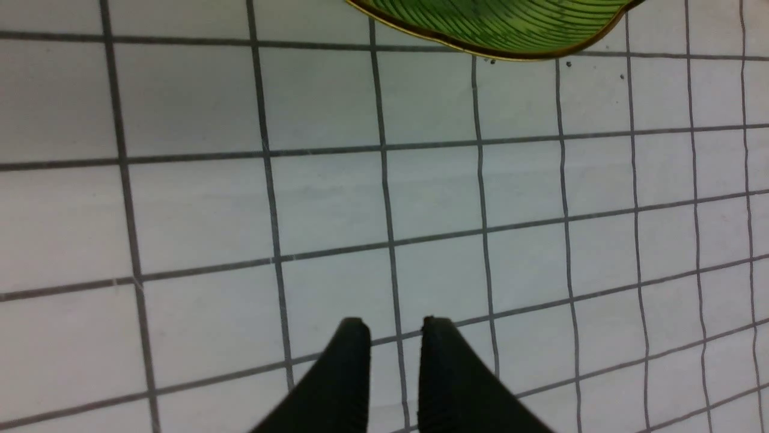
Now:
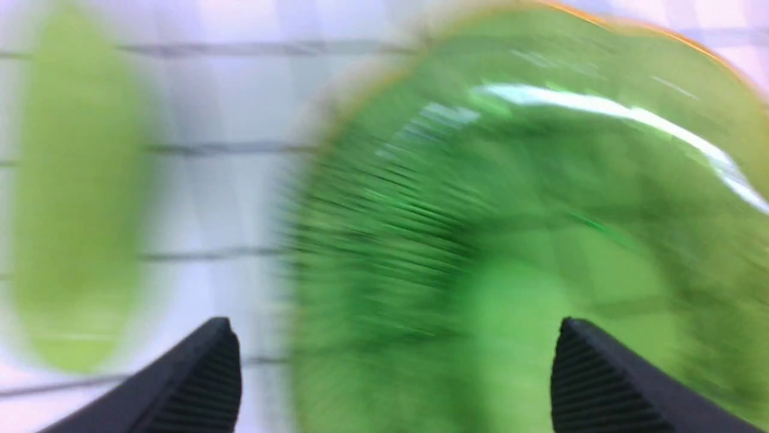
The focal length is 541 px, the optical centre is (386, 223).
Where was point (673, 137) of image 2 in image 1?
out of view
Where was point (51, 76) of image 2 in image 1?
out of view
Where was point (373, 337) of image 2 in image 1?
out of view
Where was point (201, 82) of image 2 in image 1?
out of view
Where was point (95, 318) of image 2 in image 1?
out of view
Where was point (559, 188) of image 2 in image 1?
out of view
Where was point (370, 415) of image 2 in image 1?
out of view
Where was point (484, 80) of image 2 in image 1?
out of view
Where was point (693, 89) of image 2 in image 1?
out of view
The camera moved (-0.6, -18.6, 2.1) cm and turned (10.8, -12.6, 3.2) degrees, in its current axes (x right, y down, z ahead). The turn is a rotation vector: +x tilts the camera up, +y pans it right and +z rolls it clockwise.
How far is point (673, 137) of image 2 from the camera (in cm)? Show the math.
In image 1: out of view, so can't triangulate
Estimated depth ~ 24.2 cm
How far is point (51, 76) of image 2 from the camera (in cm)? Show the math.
In image 1: out of view, so can't triangulate
Estimated depth ~ 20.1 cm
